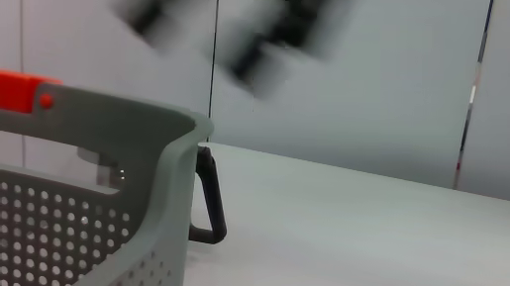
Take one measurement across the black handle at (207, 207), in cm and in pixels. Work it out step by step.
Actual span ≈ 9.3 cm
Opposite edges: (207, 148), (207, 243)
Span in the image = 243 - 148 = 95 px
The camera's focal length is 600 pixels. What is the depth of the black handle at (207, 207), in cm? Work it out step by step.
Distance = focal length * actual span / span in the image = 600 * 9.3 / 95 = 58.7 cm
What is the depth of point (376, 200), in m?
0.782
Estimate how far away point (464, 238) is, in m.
0.698
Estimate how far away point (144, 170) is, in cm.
36.8
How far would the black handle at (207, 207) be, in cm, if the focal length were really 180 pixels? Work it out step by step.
Distance = focal length * actual span / span in the image = 180 * 9.3 / 95 = 17.6 cm
